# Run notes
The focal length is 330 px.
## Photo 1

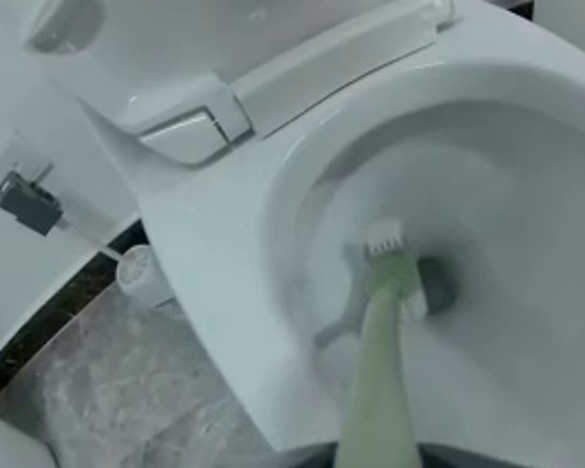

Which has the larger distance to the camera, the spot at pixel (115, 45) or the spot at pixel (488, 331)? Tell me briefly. It's the spot at pixel (488, 331).
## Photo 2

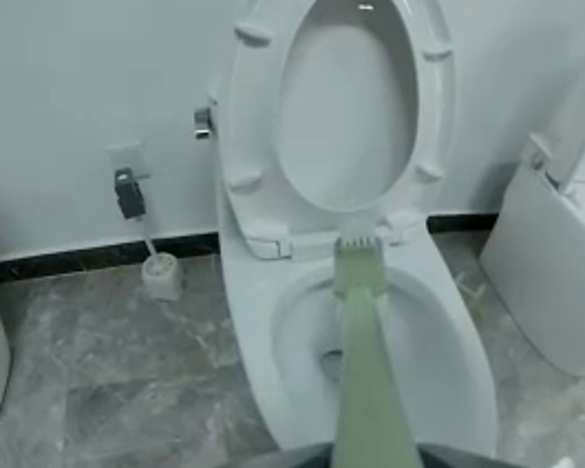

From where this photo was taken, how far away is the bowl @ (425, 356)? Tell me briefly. Roughly 52.6 cm.
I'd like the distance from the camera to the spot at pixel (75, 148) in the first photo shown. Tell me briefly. Roughly 59.3 cm from the viewpoint.
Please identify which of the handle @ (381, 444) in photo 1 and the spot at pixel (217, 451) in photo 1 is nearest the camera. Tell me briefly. Looks like the handle @ (381, 444) in photo 1.
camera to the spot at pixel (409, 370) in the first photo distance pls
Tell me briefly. The spot at pixel (409, 370) in the first photo sits about 29.7 cm away.
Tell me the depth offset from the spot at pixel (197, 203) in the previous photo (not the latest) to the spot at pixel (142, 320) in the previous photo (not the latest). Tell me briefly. Close to 49.3 cm.
